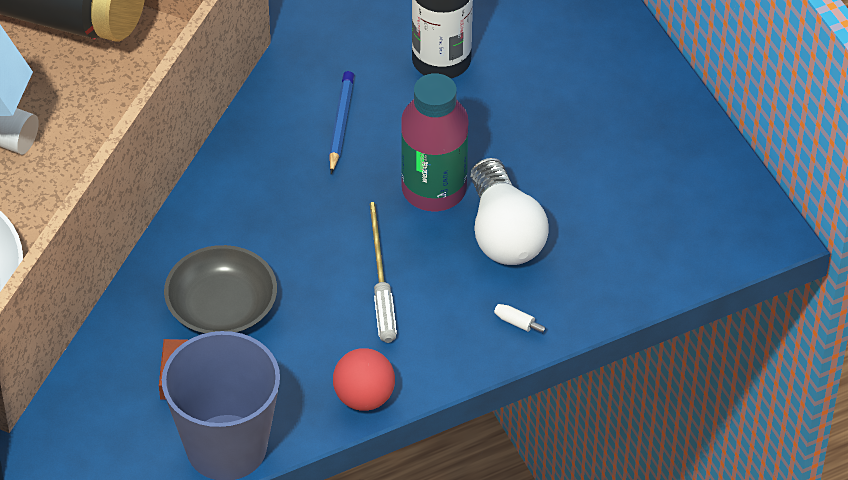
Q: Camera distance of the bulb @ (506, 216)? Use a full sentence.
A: The distance from the camera to the bulb @ (506, 216) is 6.9 feet.
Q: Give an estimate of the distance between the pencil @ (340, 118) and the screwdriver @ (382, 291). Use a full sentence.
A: The segment joining the pencil @ (340, 118) and the screwdriver @ (382, 291) has a length of 0.6 feet.
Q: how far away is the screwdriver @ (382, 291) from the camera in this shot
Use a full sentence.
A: Along the camera's viewing axis, the screwdriver @ (382, 291) is 6.9 feet out.
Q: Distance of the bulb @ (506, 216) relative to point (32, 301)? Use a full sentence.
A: As the crow flies, point (32, 301) to the bulb @ (506, 216) is 1.1 feet.
